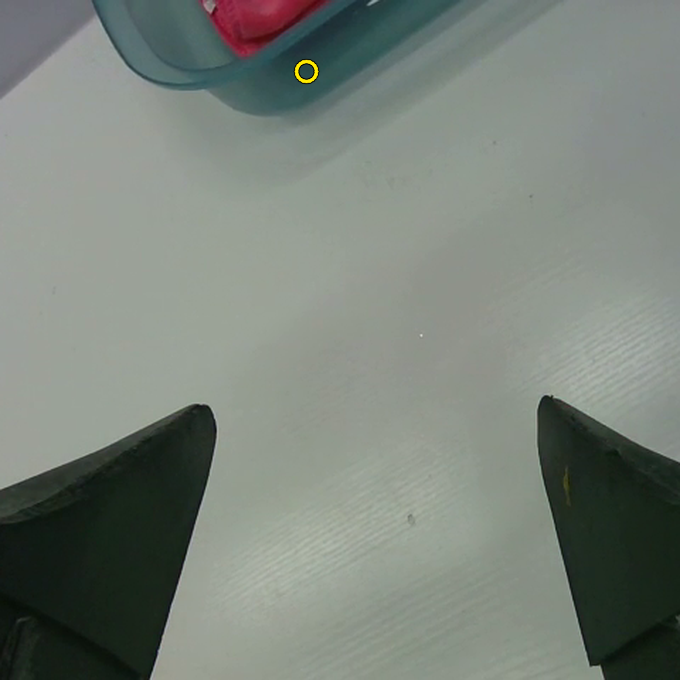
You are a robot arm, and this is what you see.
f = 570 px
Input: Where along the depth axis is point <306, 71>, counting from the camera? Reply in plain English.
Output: Seen from the camera, point <306, 71> lies at a depth of 35.9 centimetres.
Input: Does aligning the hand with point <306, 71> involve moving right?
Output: No.
